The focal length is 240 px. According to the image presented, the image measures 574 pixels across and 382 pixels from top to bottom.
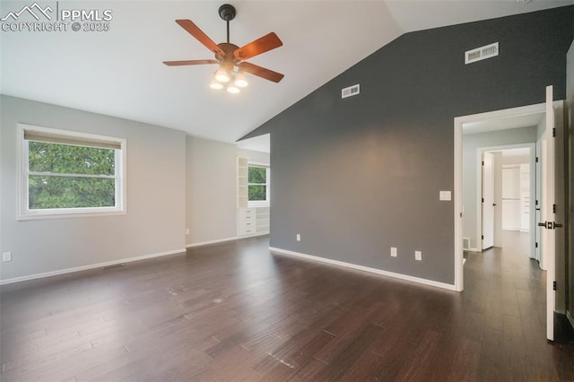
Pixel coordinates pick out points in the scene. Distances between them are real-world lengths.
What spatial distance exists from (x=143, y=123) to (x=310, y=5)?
3698 millimetres

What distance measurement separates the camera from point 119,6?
2449mm

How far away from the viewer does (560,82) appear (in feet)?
8.23

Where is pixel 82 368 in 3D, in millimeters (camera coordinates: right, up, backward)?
(-1498, -1300, -1760)

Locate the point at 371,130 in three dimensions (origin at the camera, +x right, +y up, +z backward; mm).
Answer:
(1372, 980, -3879)

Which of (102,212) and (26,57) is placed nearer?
(26,57)

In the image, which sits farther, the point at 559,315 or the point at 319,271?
the point at 319,271

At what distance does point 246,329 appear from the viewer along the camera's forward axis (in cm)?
225

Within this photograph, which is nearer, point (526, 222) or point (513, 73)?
point (513, 73)

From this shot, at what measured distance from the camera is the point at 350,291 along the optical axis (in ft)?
10.2

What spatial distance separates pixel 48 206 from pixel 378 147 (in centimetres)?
529

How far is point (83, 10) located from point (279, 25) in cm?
207

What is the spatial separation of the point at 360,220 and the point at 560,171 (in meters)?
2.32

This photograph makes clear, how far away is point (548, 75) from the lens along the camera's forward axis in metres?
2.56

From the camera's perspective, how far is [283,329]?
2.25 m

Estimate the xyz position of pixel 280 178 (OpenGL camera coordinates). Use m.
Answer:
(-0.15, 0.26, -5.23)

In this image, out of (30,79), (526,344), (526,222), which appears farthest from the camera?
(526,222)

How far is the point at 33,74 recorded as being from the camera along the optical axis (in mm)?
3051

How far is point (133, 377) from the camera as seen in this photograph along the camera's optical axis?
1.66 metres

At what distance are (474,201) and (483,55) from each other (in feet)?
11.0

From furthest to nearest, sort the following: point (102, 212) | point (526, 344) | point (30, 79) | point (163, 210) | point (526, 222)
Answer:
point (526, 222), point (163, 210), point (102, 212), point (30, 79), point (526, 344)

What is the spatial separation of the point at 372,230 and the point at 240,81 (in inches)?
114

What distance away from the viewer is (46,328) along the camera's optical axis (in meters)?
2.29
